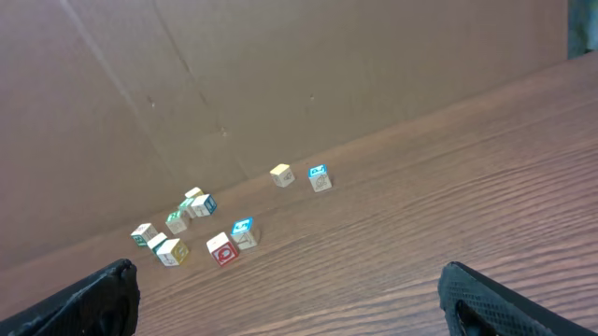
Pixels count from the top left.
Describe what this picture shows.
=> Several small blocks with coloured and pale faces lie on a brown wood-grain surface in front of a plain brownish wall, with two dark gripper fingers at the bottom edge.
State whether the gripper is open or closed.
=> The gripper is open, with its two fingers wide apart.
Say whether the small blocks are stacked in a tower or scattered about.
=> The small blocks are scattered about rather than stacked in a tower.
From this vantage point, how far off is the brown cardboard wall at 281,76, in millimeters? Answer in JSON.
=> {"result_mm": 560}
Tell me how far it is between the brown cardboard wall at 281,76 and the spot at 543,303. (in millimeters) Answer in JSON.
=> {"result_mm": 480}
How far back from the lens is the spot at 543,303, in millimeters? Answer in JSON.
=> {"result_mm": 224}
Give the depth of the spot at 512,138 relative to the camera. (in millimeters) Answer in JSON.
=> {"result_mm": 410}
